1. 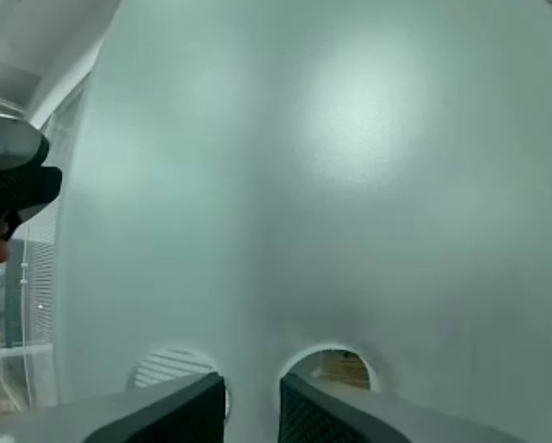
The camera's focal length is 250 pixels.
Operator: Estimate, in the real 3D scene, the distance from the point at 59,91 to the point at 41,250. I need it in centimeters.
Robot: around 128.3 cm
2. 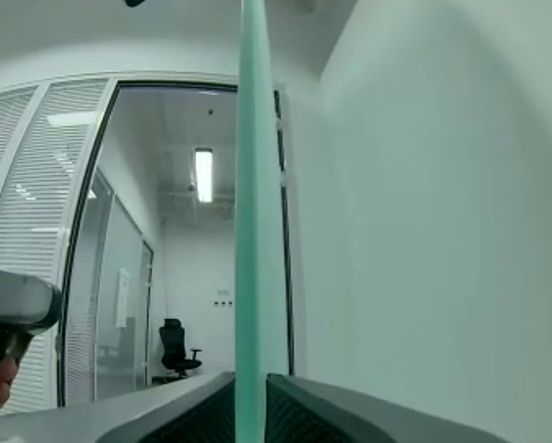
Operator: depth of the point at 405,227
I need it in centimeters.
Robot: around 67.8 cm
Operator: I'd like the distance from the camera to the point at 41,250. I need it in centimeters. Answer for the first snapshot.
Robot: around 95.2 cm
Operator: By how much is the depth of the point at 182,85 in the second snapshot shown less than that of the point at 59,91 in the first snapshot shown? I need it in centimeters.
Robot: 24.3 cm
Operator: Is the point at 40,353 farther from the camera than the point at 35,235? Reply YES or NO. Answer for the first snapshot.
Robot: NO
